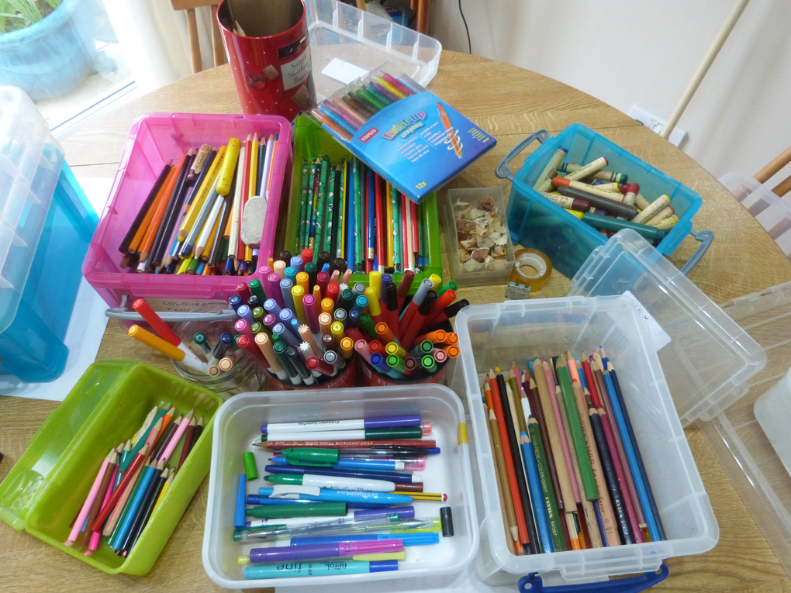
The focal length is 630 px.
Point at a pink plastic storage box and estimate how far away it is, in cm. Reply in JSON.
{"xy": [137, 186], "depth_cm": 65.8}
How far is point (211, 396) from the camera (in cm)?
52.7
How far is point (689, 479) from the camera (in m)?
0.474
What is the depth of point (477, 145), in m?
0.651
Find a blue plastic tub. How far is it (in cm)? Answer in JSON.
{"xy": [568, 228], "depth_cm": 60.5}
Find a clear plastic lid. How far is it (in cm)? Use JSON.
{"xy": [681, 326], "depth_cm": 53.6}
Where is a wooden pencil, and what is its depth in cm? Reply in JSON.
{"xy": [623, 459], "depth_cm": 51.7}
